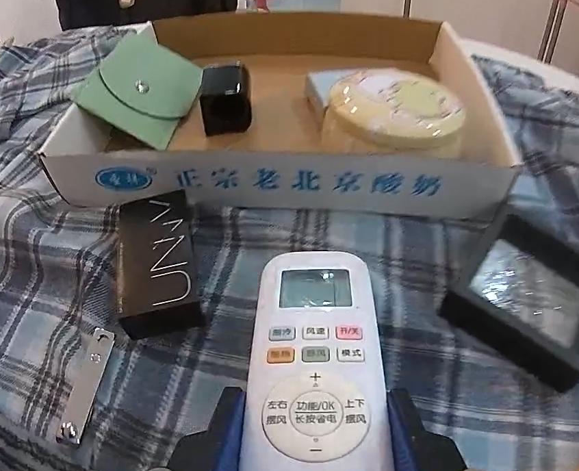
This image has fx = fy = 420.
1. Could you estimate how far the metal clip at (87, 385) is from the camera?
14.5 centimetres
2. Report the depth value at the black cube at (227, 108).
24.1 centimetres
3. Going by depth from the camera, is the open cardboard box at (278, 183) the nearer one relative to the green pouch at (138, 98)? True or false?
true
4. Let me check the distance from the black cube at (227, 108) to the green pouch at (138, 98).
6.1 centimetres
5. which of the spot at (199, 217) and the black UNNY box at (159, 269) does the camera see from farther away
the spot at (199, 217)
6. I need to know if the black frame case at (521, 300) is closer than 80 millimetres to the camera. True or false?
false
